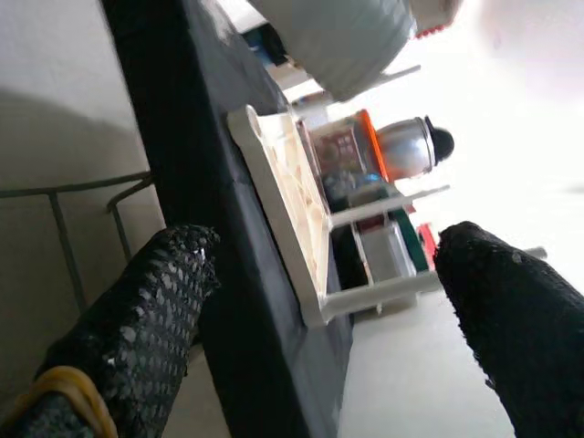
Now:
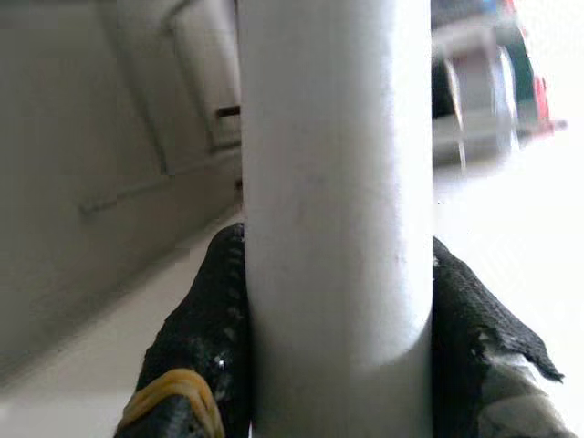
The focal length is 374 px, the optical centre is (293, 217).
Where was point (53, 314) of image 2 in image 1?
out of view
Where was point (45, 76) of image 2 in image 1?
out of view
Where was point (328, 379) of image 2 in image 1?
out of view
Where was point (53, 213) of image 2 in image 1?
out of view
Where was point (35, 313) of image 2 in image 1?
out of view
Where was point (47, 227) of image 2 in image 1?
out of view
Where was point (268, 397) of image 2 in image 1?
out of view
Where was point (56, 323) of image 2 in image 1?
out of view
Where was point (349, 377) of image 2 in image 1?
out of view
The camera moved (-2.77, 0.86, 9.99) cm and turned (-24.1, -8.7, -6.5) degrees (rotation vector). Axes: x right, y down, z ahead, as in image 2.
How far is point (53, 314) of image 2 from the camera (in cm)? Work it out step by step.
Same point in image 1: out of view, so can't triangulate
Estimated depth ≈ 82.3 cm
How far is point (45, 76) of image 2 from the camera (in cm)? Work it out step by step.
Same point in image 1: out of view, so can't triangulate
Estimated depth ≈ 81.9 cm
